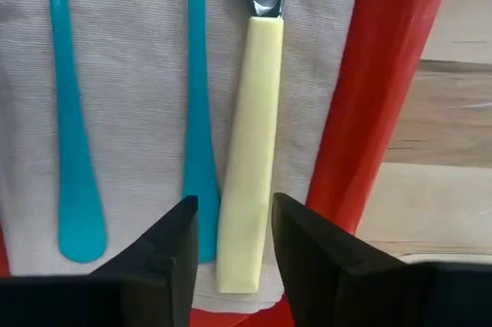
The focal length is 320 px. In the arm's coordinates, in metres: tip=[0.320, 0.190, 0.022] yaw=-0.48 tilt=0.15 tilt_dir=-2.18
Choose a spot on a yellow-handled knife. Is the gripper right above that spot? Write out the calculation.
Yellow-handled knife: pixel (251, 162)
Spot straight below the gripper: (231, 189)
Error right in the picture ≈ 0.007 m
Error up in the picture ≈ 0.012 m
Picture right, in the arm's axes = (cos(yaw), sin(yaw)) = (cos(-0.48), sin(-0.48)) = (0.887, -0.462)
Picture up, in the arm's axes = (-sin(yaw), cos(yaw)) = (0.462, 0.887)
Move = error right × picture right + error up × picture up = 0.007 × (0.887, -0.462) + 0.012 × (0.462, 0.887) = (0.012, 0.007) m
Target = tip + move = (0.320, 0.190) + (0.012, 0.007) = (0.332, 0.197) m
Length of the move = √(0.012² + 0.007²) = 0.014 m
Lined up (within 0.02 m)? 0.014 < 0.02, so yes
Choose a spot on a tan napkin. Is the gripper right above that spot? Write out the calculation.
Tan napkin: pixel (133, 92)
Spot straight below the gripper: (231, 189)
Error right in the picture ≈ -0.034 m
Error up in the picture ≈ 0.035 m
Picture right, in the arm's axes = (cos(yaw), sin(yaw)) = (cos(-0.48), sin(-0.48)) = (0.887, -0.462)
Picture up, in the arm's axes = (-sin(yaw), cos(yaw)) = (0.462, 0.887)
Move = error right × picture right + error up × picture up = -0.034 × (0.887, -0.462) + 0.035 × (0.462, 0.887) = (-0.014, 0.047) m
Target = tip + move = (0.320, 0.190) + (-0.014, 0.047) = (0.306, 0.237) m
Length of the move = √((-0.014)² + 0.047²) = 0.049 m
Lined up (within 0.02 m)? 0.049 ≥ 0.02, so no
